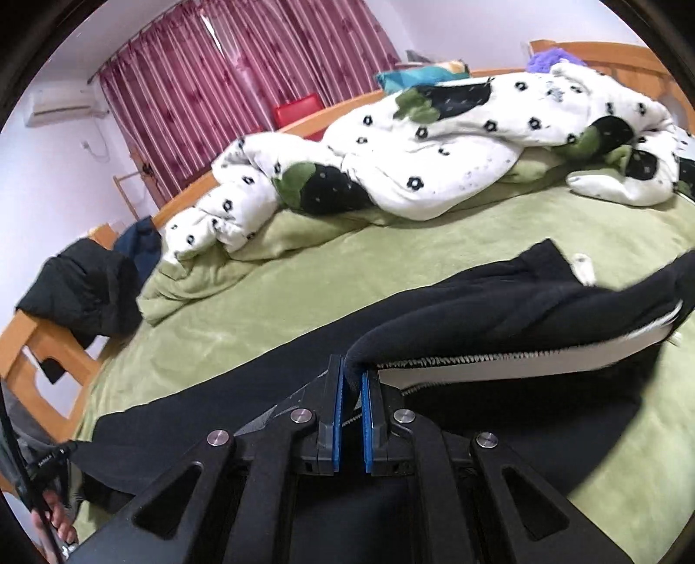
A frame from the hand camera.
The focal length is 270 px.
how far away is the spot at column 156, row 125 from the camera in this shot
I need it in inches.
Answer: I'd estimate 56.7 in.
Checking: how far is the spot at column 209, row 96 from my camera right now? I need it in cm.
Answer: Depth: 144.7 cm.
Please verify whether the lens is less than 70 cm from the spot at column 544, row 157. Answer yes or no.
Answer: yes
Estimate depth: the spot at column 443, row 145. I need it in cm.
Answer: It's about 39.8 cm away.
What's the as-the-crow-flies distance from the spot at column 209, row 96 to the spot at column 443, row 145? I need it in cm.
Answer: Straight line: 211.7 cm.
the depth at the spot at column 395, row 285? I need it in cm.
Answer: Depth: 34.7 cm.
